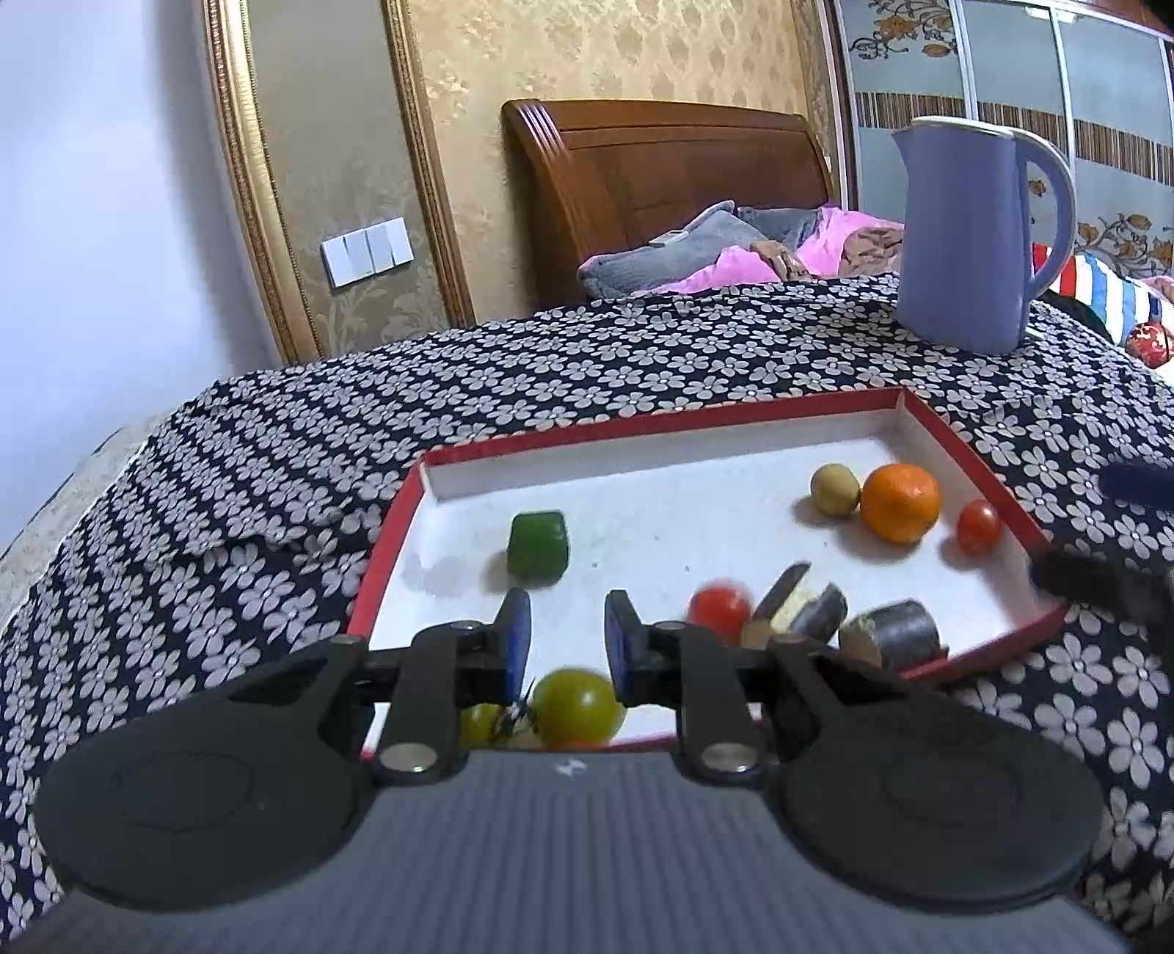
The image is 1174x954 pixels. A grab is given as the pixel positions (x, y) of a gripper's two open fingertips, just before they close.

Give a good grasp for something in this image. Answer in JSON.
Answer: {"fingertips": [[796, 500], [943, 523]]}

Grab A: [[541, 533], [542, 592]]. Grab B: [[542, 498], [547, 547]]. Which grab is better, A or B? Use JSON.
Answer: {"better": "A", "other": "finger_hits_object"}

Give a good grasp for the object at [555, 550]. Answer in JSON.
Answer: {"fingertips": [[489, 580], [592, 544]]}

